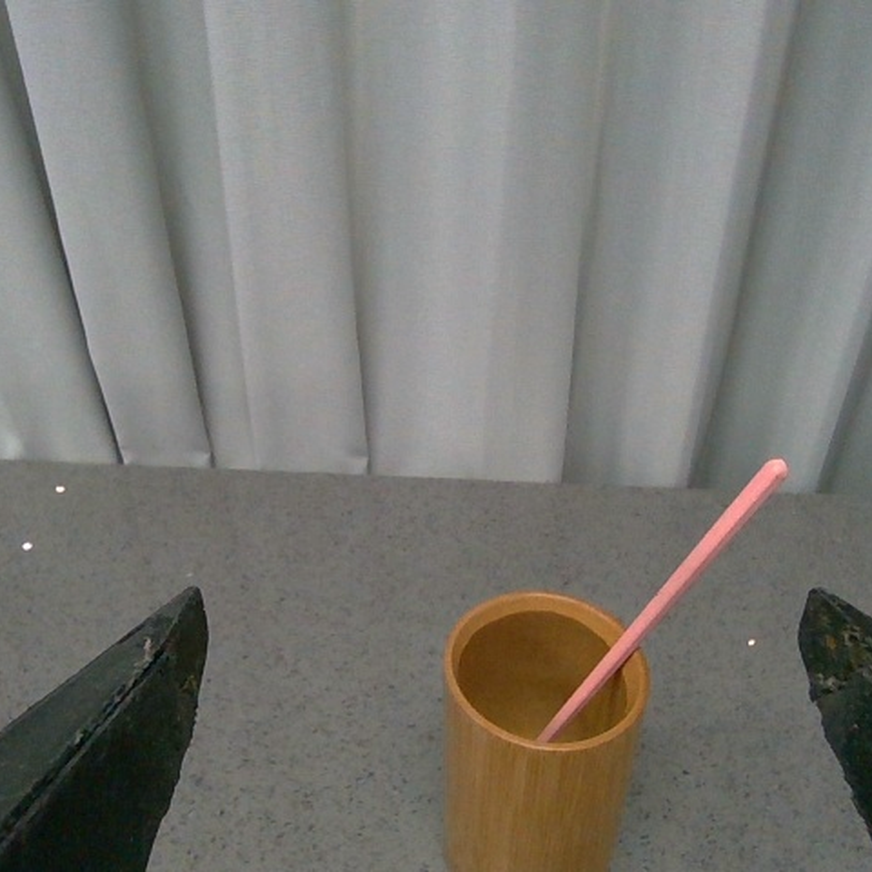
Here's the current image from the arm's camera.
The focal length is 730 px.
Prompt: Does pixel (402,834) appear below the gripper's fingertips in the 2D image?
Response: yes

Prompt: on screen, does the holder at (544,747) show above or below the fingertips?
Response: below

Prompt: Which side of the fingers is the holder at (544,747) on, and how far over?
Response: right: 3 cm

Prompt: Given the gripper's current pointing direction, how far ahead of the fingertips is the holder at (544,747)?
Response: 10 cm

